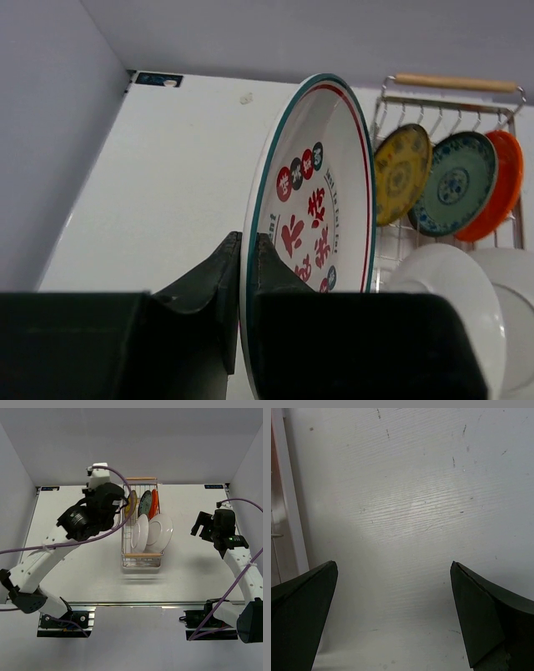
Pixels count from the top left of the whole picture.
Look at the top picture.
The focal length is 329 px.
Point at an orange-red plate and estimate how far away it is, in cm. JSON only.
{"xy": [501, 187], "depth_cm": 37.1}
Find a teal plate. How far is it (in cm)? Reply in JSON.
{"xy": [457, 182], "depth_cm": 43.8}
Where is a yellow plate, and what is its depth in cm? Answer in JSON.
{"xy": [401, 173], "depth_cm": 44.9}
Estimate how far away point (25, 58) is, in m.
0.52
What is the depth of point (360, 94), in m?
0.64
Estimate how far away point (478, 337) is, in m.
0.27
